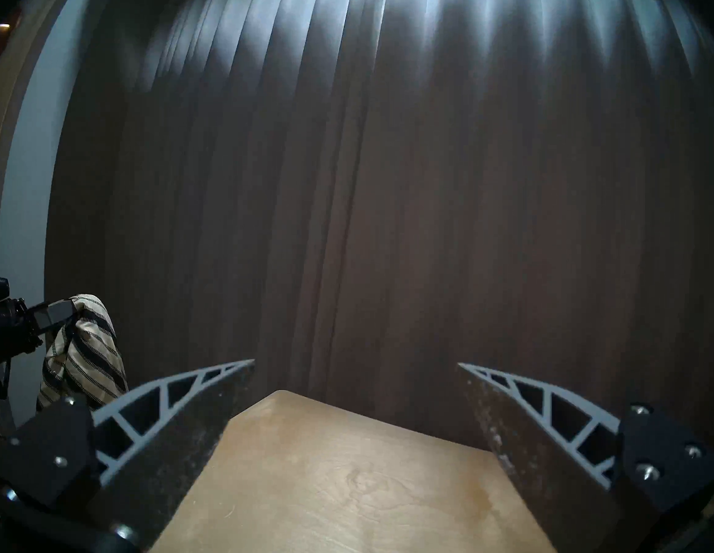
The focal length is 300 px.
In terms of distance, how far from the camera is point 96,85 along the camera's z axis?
152.8 centimetres

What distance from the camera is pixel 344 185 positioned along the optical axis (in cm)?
116.9

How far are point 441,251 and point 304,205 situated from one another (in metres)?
0.60

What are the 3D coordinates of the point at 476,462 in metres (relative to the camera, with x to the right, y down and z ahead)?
(0.215, 0.333, 0.493)

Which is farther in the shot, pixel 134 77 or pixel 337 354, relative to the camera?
pixel 134 77

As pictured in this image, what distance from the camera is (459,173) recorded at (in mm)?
1048

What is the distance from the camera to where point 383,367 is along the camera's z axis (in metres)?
1.15

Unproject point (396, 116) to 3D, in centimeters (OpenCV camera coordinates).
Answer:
(15.2, -61.9, 111.7)

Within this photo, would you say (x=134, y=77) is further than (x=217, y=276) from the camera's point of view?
Yes

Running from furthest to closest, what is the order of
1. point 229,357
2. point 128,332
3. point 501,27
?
point 128,332, point 229,357, point 501,27

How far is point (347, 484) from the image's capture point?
16.08 inches

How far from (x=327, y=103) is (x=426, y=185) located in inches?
22.48

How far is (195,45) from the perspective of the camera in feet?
5.01

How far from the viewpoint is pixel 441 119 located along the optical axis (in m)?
1.06

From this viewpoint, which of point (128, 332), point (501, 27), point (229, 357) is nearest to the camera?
point (501, 27)

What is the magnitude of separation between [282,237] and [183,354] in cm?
88.6

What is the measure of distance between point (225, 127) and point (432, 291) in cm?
126.7

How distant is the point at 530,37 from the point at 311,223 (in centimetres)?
112.6

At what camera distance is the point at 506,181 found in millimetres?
1006

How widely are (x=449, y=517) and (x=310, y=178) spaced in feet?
3.94

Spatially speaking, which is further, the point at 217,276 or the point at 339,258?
the point at 217,276

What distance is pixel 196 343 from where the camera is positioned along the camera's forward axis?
1.48 metres

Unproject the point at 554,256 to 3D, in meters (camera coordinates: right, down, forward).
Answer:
(0.659, -0.069, 0.941)
